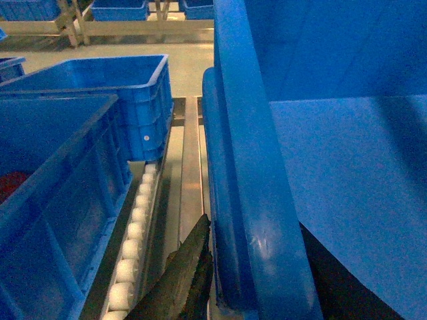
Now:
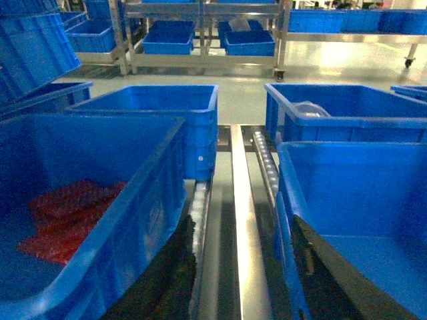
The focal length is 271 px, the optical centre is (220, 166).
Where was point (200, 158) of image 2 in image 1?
[146, 137]
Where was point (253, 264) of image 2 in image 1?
hidden
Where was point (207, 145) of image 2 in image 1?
[152, 122]
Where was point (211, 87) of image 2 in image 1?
[160, 57]
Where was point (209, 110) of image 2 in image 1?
[149, 85]
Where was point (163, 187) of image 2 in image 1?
[91, 176]
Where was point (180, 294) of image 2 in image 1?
on the gripper
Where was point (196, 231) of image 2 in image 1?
[141, 218]
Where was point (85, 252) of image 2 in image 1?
out of view
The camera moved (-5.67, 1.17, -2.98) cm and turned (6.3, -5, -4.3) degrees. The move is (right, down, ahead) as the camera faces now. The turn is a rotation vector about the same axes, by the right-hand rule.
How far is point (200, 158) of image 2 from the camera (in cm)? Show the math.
Match in image 1: (146, 137)
Lens distortion: small
With the camera's turn undone = (146, 137) rotated by (-6.3, 5, 4.3) degrees = (172, 163)
Shift in x = 172 − 200 = -28 px
Pixels from centre = 172 − 220 = -48 px
Depth = (focal length × move right − pixels from centre × move ahead) / shift = (271 × (-5.67) − (-48) × (-2.98)) / (-28) = (-1536.57 − 143.04) / (-28) = -1679.61 / (-28) = 60.0 cm
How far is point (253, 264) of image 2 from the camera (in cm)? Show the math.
Match in image 1: hidden, so can't triangulate
Estimated depth ≈ 36.8 cm
